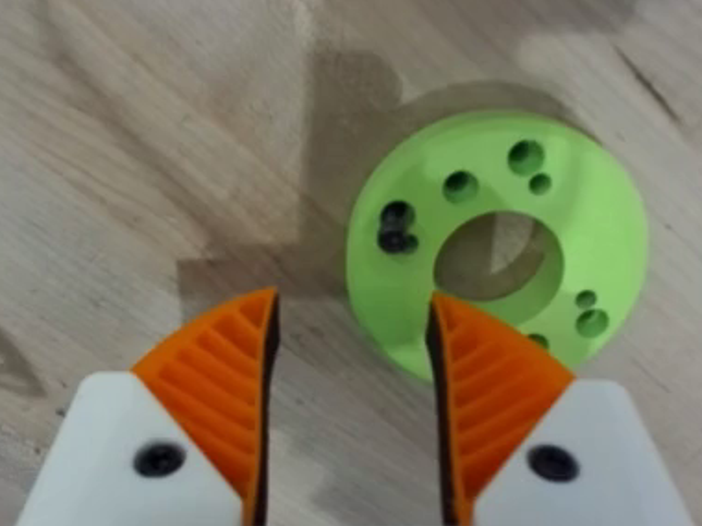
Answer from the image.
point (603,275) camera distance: 203 mm.
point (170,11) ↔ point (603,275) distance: 146 mm.
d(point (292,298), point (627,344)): 117 mm.
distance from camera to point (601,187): 191 mm.
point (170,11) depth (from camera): 187 mm.
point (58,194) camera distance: 208 mm.
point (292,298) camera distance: 225 mm.
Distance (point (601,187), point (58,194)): 162 mm.
